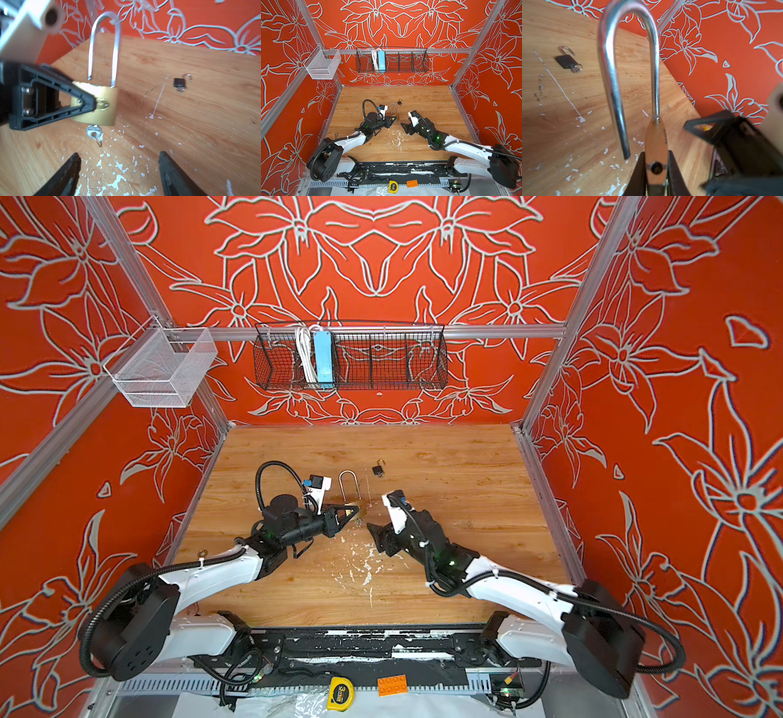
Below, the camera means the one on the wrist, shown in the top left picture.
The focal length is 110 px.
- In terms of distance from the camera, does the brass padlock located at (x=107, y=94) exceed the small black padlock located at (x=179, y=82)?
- nope
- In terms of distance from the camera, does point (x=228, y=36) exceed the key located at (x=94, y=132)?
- yep
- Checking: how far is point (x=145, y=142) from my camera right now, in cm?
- 26.1 cm
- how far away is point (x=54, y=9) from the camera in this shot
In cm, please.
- 11.3 cm
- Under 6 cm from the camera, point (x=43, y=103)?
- nope
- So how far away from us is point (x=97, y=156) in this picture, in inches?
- 9.9 in
